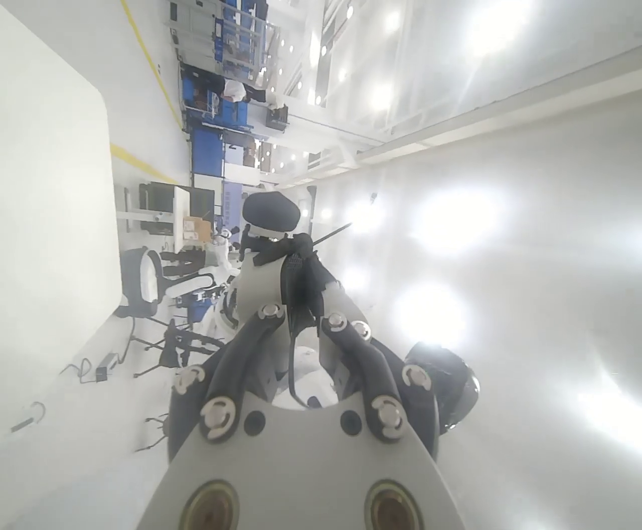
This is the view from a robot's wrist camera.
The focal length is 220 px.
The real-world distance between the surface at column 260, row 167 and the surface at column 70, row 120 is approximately six hundred thirty-three centimetres.
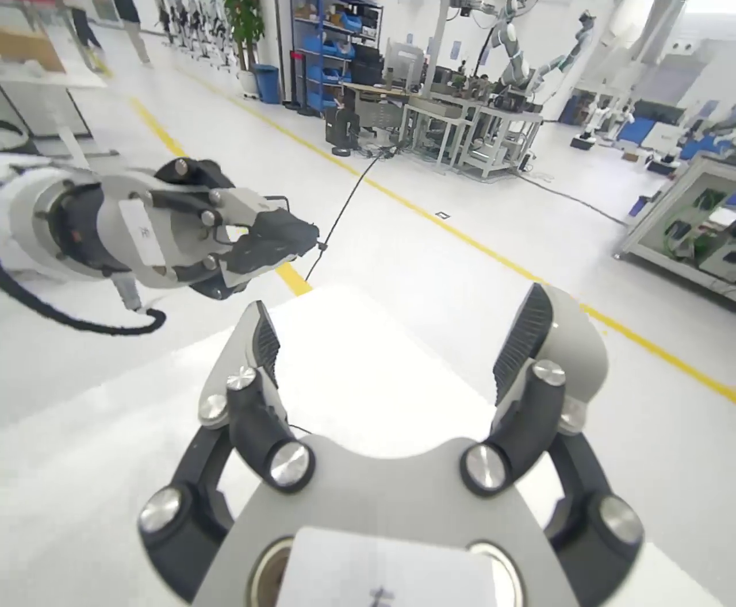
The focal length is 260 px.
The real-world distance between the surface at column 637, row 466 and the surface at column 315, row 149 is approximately four hundred five centimetres.
